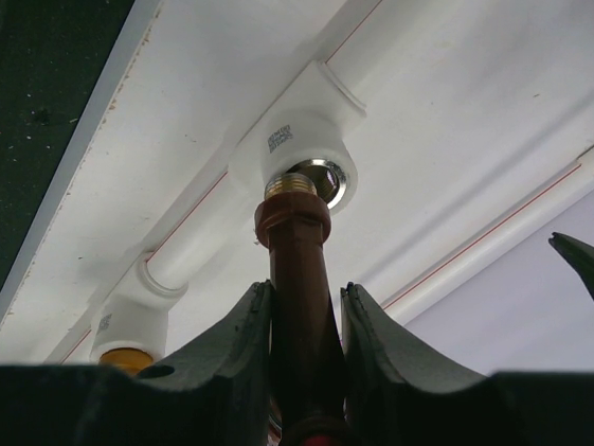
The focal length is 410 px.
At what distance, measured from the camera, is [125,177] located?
197 mm

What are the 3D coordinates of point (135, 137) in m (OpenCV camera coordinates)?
(-0.070, -0.037, 0.182)

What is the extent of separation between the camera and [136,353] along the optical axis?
21.6 centimetres

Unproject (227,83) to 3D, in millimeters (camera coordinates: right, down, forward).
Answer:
(-30, -60, 181)

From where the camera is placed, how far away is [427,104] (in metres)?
0.257

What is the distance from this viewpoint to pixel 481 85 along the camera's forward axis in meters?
0.265

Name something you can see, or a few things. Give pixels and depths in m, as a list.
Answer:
- small brown plastic tap (297, 230): 0.139 m
- orange faucet (123, 356): 0.213 m
- brown faucet (297, 283): 0.125 m
- white pipe fitting (292, 140): 0.159 m

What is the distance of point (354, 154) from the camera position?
26.6 centimetres

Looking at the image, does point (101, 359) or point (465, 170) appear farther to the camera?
point (465, 170)

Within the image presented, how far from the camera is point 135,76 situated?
16.0 centimetres

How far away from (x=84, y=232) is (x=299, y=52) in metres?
0.138

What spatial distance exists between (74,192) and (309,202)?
11.5 centimetres

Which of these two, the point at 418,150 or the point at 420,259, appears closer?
the point at 418,150

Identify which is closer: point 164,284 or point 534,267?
point 164,284

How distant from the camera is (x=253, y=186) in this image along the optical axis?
0.194 meters

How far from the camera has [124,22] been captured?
146mm

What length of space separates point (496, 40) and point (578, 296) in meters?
0.530

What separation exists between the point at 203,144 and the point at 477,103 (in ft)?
0.626
